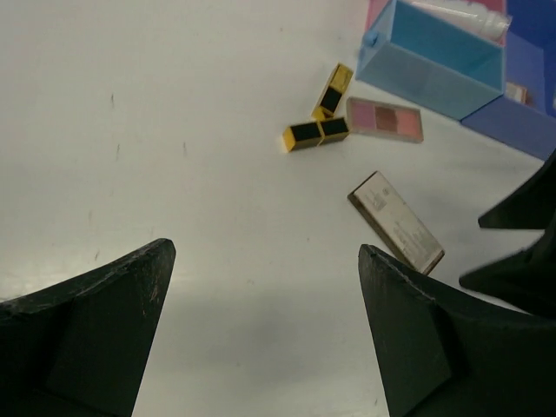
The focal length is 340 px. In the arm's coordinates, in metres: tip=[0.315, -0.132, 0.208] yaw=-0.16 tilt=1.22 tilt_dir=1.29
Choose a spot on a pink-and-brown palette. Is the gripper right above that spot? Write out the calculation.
Pink-and-brown palette: at (385, 119)
Going straight down, the gripper lands at: (209, 288)
Offset right in the picture ≈ 0.204 m
Offset up in the picture ≈ 0.217 m
Picture right, in the arm's axes = (cos(yaw), sin(yaw)) = (cos(-0.16), sin(-0.16)) = (0.987, -0.159)
Picture up, in the arm's axes = (-sin(yaw), cos(yaw)) = (0.159, 0.987)
Move = offset right · picture right + offset up · picture up = 0.204 · (0.987, -0.159) + 0.217 · (0.159, 0.987) = (0.236, 0.182) m
New position = tip + move = (0.315, -0.132) + (0.236, 0.182) = (0.551, 0.050) m
Distance to move = √(0.236² + 0.182²) = 0.298 m
Lined up (within 0.02 m)? 0.298 ≥ 0.02, so no
